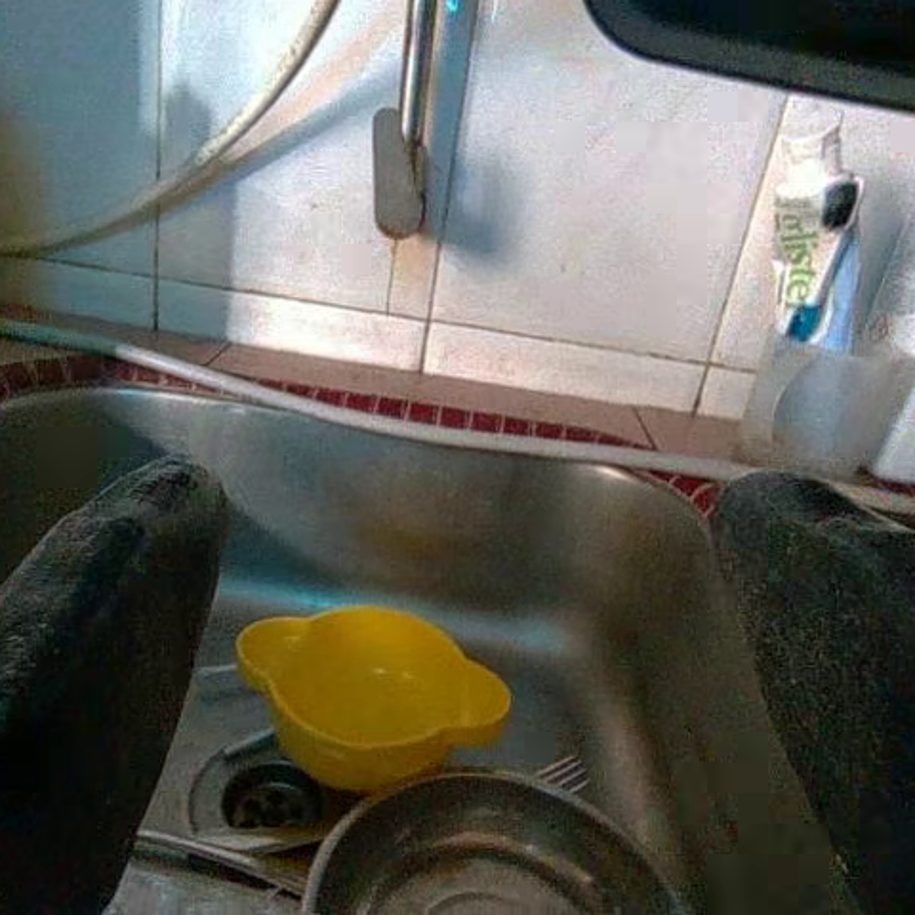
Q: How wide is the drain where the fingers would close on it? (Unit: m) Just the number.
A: 0.032
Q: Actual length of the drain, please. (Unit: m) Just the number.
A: 0.050
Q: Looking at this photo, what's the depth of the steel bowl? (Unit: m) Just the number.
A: 0.348
